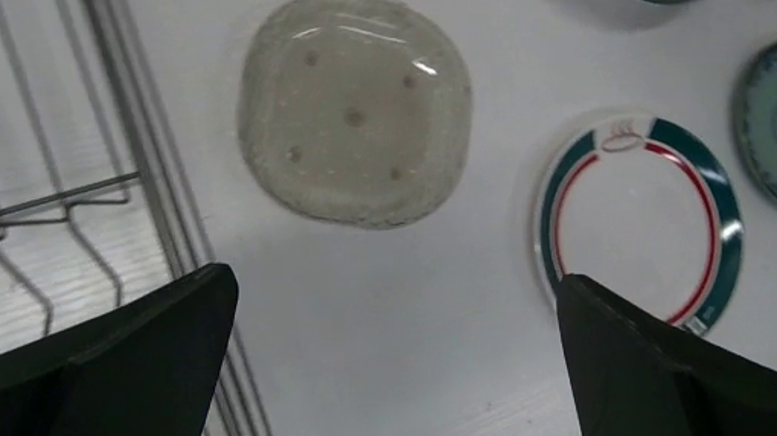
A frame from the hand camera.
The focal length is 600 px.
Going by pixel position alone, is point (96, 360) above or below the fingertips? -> below
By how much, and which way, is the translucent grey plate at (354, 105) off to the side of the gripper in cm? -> 4 to the left
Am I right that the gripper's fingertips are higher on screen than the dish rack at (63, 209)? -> no
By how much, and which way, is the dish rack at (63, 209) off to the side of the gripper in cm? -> 19 to the left
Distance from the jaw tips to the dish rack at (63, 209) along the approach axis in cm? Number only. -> 13
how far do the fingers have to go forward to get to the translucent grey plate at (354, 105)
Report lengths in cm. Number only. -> 22
